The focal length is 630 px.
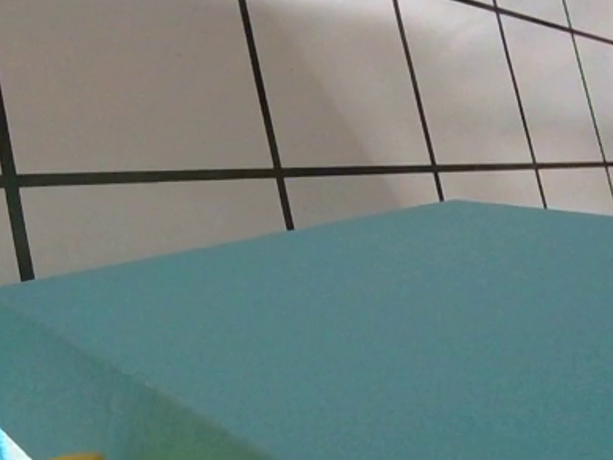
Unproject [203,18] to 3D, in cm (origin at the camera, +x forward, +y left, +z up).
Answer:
(23.9, 3.9, 8.0)

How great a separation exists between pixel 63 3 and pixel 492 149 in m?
0.236

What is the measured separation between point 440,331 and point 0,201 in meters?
0.133

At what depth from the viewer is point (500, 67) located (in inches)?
14.80

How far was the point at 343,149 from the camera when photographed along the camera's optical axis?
27.3 cm

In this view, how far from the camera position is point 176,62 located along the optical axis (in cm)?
22.6

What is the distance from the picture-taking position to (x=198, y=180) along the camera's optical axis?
0.221 meters

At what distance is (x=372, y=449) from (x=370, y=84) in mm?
243

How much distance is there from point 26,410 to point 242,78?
0.155 meters

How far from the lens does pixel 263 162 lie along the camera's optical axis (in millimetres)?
242

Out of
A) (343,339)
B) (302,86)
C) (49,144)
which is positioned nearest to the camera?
(343,339)

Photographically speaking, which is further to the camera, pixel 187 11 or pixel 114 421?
pixel 187 11

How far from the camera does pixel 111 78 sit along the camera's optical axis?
20.8cm

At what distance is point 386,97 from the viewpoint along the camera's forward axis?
0.300 meters

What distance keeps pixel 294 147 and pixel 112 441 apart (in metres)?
0.173

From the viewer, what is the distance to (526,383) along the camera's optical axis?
0.284 ft

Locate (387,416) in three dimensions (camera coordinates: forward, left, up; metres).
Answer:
(0.078, -0.010, -0.024)

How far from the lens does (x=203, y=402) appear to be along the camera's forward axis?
0.082m

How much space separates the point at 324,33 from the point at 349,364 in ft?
0.710

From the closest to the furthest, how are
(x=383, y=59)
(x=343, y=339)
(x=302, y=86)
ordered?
1. (x=343, y=339)
2. (x=302, y=86)
3. (x=383, y=59)

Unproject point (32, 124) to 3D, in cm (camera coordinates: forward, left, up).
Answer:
(18.8, 8.2, 3.2)

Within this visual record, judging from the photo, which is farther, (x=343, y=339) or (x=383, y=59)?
(x=383, y=59)

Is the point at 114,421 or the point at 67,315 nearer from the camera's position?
the point at 114,421
